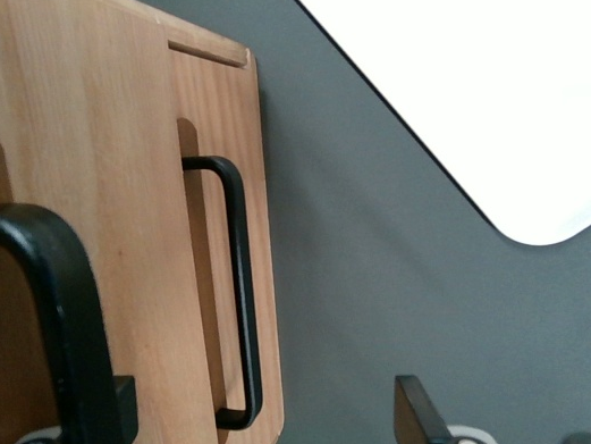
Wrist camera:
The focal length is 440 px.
The thick-looking black bar handle at column 47, row 268 lies at a distance from the wide panel at column 35, row 97 of about 6.8cm.
From the point at column 208, row 301 to the point at column 457, row 342 it is 20.9cm.
Of the wide panel at column 35, row 97 and the point at column 420, row 105, the more remote from the camera is the point at column 420, row 105.
Along the camera's viewing axis, the thick-looking black bar handle at column 47, row 268 is 9.5cm out.
The point at column 326, row 333 appears at a camera distance of 38.6cm.
Between the point at column 283, row 102 and the point at column 208, row 301, the nearer to the camera turns out to be the point at column 208, row 301.
In this image, the depth of the point at column 457, row 342 is roughly 35.1cm.
